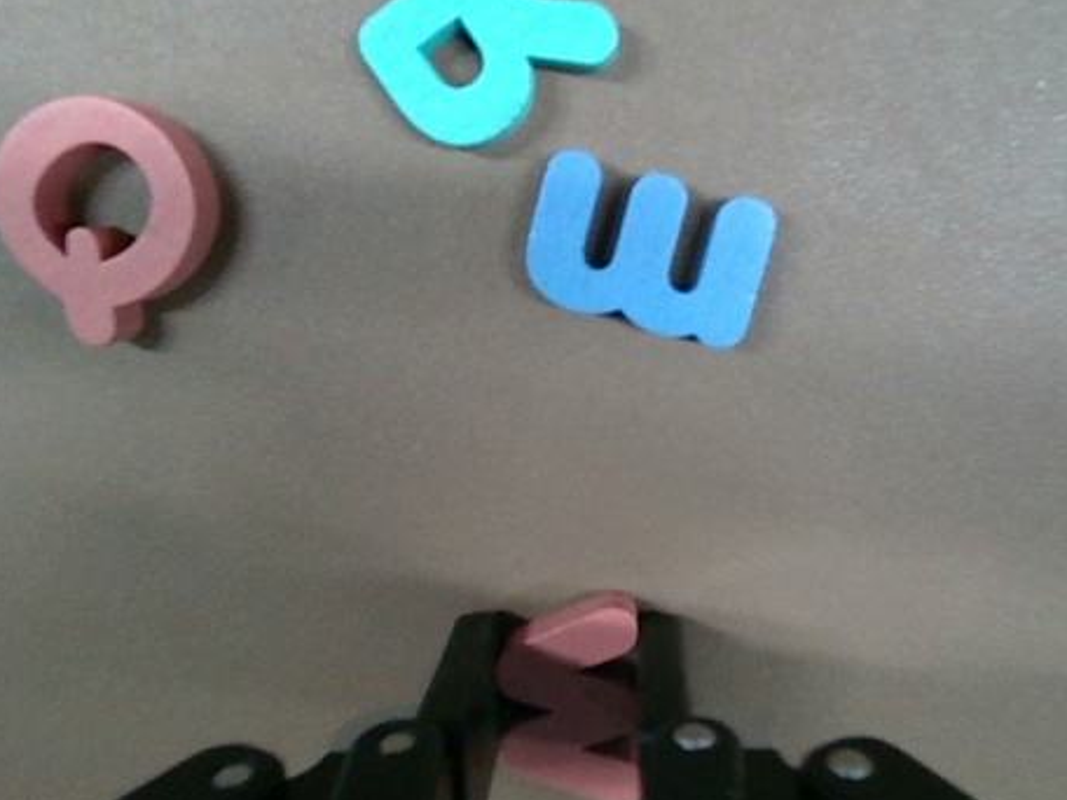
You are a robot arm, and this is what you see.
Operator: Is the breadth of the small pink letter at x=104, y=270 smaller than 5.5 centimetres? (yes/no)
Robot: Yes.
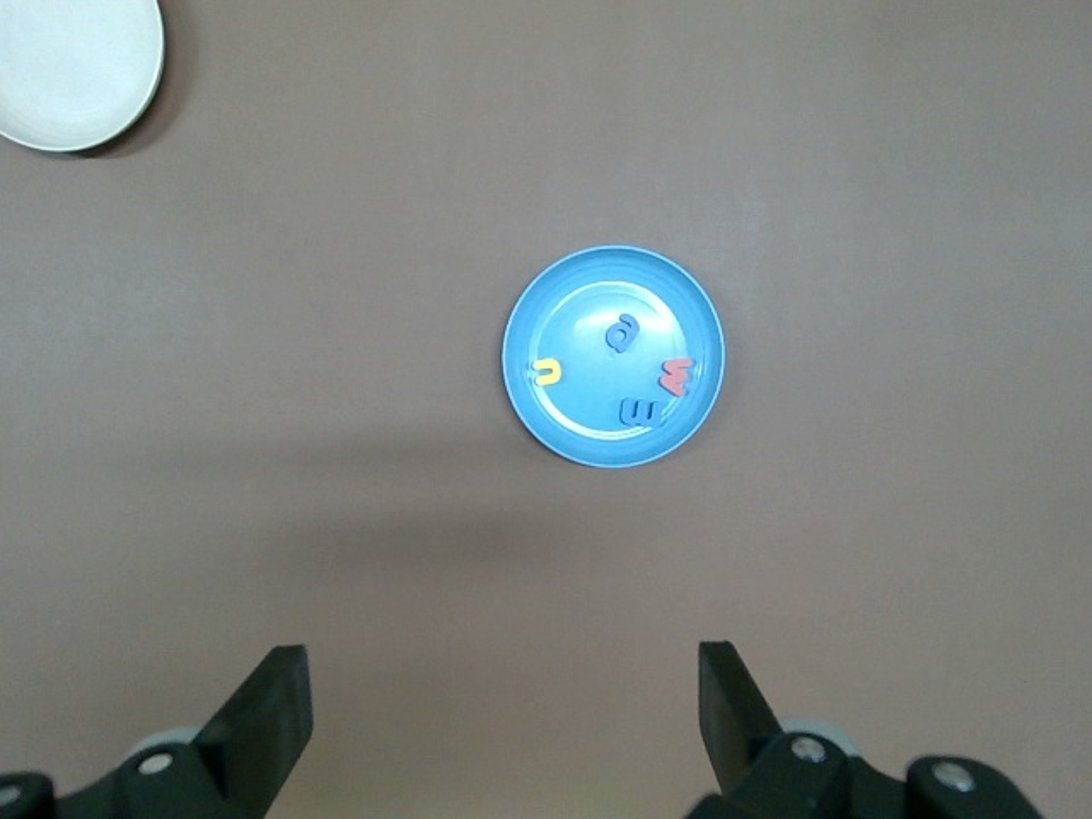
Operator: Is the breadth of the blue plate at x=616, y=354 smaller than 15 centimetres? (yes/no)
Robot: No.
